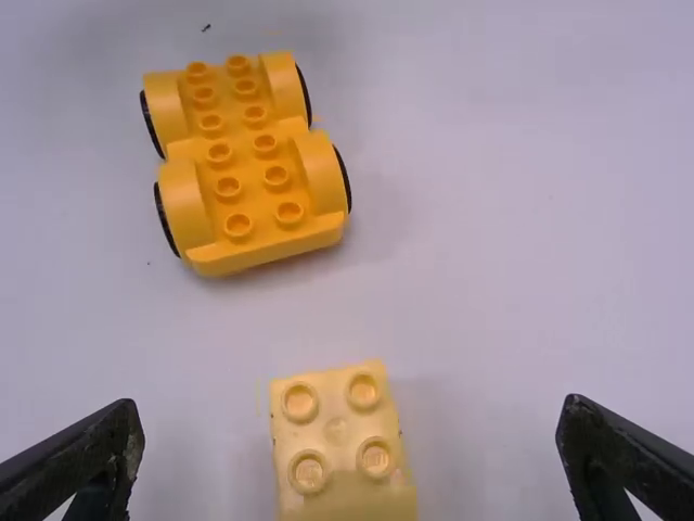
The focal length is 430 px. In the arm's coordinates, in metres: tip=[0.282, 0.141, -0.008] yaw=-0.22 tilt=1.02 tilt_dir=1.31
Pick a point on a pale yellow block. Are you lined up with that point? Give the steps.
Pale yellow block: at (338, 435)
Going straight down, the gripper lands at: (349, 429)
Gap right in the picture ~ -0.003 m
Gap up in the picture ~ -0.001 m
Picture right, in the arm's axes = (cos(yaw), sin(yaw)) = (cos(-0.22), sin(-0.22)) = (0.976, -0.218)
Picture up, in the arm's axes = (-sin(yaw), cos(yaw)) = (0.218, 0.976)
Move = gap right * picture right + gap up * picture up = -0.003 * (0.976, -0.218) + (-0.001) * (0.218, 0.976) = (-0.003, 0.000) m
New position = tip + move = (0.282, 0.141) + (-0.003, 0.000) = (0.279, 0.141) m
Length of the move = sqrt((-0.003)**2 + 0.000**2) = 0.003 m
Lined up (within 0.02 m)? 0.003 < 0.02, so yes
